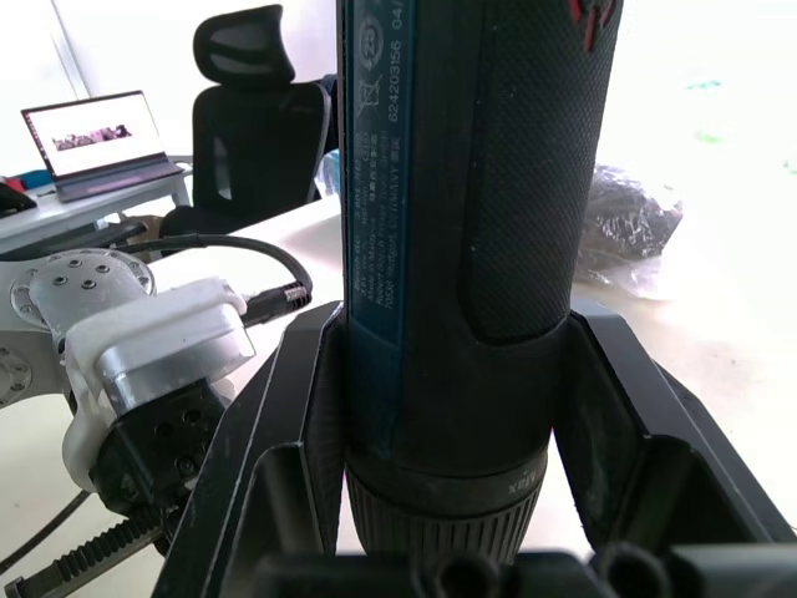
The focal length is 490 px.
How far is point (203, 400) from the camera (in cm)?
14.1
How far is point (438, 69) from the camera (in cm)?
5.5
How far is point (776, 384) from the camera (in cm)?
30.2
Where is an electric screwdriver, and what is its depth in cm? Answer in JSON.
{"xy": [475, 99], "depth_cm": 5.5}
